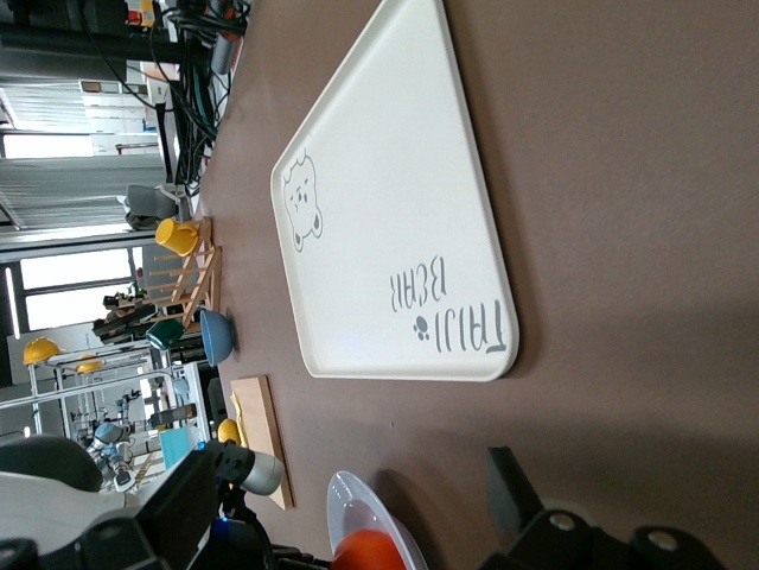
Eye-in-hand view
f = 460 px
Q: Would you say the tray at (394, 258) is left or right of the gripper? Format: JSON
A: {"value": "right"}
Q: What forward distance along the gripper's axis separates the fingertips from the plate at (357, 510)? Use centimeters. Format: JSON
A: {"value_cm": 28.5}
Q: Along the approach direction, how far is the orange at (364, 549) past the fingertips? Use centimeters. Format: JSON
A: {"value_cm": 24.2}
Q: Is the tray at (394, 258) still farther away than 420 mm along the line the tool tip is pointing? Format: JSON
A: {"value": false}
